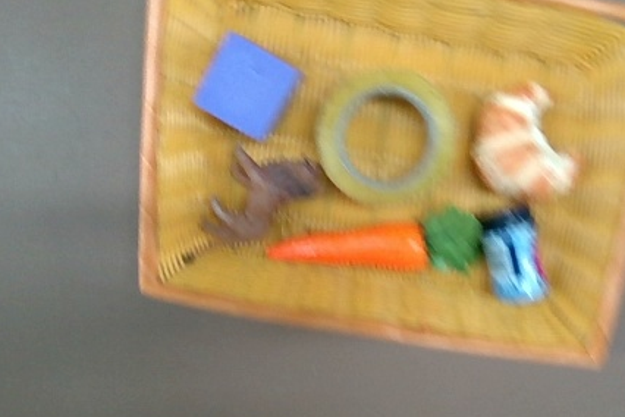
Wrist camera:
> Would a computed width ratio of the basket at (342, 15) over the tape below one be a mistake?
yes
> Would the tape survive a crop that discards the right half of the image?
no
